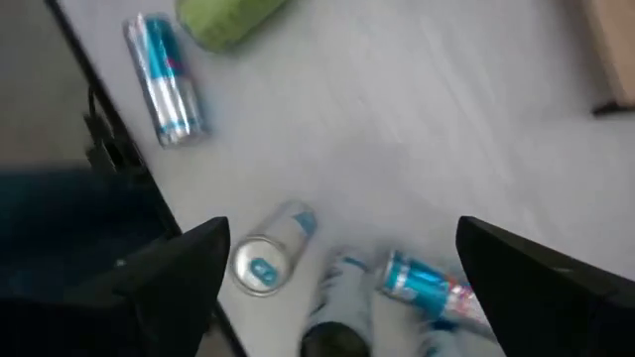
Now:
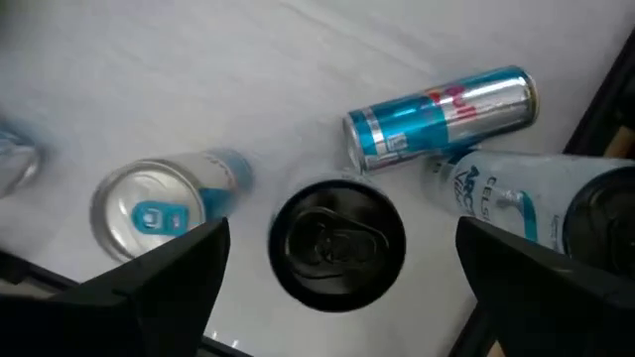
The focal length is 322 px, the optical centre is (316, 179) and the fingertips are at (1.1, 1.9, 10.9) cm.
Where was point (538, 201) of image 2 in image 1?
out of view
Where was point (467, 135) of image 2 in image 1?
[453, 319]
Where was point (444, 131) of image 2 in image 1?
[441, 307]
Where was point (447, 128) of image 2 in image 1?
[444, 307]
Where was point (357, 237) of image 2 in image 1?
out of view
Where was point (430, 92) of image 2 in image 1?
[451, 277]
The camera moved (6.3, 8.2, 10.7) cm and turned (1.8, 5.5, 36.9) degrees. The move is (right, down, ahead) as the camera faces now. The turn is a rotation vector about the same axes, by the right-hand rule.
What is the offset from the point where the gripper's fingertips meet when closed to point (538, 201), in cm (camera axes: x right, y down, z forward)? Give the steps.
Match in image 1: out of view, so can't triangulate
Depth: about 14.5 cm
Right of the camera = (x - centre x) * depth / focal length = (538 - 316) * 14.5 / 322 = 10.0 cm
Down from the camera = (y - centre y) * depth / focal length = (201 - 179) * 14.5 / 322 = 1.0 cm
From the fingertips = (right, down, depth) - fingertips = (10.0, 1.0, 14.5) - (1.1, 1.9, 10.9) = (8.9, -0.9, 3.6) cm
Between the fingers? no
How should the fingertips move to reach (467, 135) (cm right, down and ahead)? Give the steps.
Match in image 1: (453, 319)
Lens distortion: small
Corrected for the turn = (453, 319) rotated by (-1.8, -5.5, -36.9) degrees = (477, 226)
Parallax in y = 226 - 135 = 91 px
Pixels from centre = 226 - 179 = 47 px
Depth = (focal length * move down - pixels from centre * move ahead) / parallax = (322 * 8.2 - 47 * 10.7) / 91 = (2640.4 - 502.9) / 91 = 2137.5 / 91 = 23.5 cm
Right of the camera = (x - centre x) * depth / focal length = (467 - 316) * 23.5 / 322 = 11.0 cm
Down from the camera = (y - centre y) * depth / focal length = (135 - 179) * 23.5 / 322 = -3.2 cm
From the fingertips = (right, down, depth) - fingertips = (11.0, -3.2, 23.5) - (1.1, 1.9, 10.9) = (9.9, -5.1, 12.6) cm
Between the fingers? no
